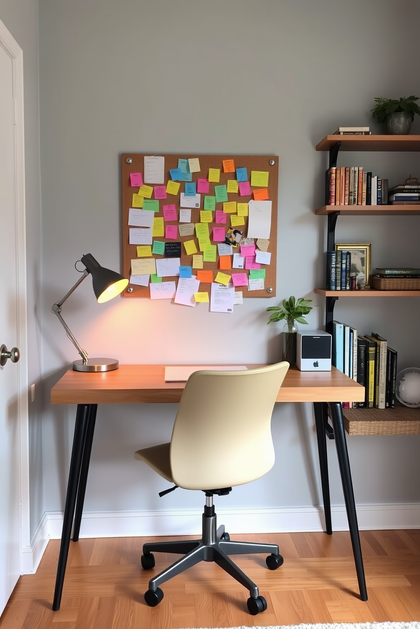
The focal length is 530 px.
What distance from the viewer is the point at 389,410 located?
2.58m

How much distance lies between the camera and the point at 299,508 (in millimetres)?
2742

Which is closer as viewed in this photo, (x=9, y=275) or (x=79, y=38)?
(x=9, y=275)

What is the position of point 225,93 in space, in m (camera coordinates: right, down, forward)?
(0.08, -1.07, 2.57)

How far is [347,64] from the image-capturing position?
261cm

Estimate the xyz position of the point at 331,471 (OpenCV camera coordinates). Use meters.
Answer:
(0.63, 0.81, 2.76)

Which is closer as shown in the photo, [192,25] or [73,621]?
[73,621]

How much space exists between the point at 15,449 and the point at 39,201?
115cm

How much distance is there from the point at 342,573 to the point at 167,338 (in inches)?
52.6

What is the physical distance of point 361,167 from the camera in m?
2.55

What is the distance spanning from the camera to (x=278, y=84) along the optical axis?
2.59 m

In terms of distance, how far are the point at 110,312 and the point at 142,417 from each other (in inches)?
21.7

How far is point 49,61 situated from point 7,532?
2.10 metres

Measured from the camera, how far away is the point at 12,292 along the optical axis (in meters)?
2.17

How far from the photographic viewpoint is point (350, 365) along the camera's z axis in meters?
2.58

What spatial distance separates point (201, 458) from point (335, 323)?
104cm

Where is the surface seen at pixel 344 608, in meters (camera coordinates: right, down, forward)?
(0.53, 1.17, 2.11)

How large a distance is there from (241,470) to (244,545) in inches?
19.1

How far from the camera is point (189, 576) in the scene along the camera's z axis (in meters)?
2.32

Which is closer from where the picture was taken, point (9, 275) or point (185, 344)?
point (9, 275)

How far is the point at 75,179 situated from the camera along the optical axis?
8.41 ft
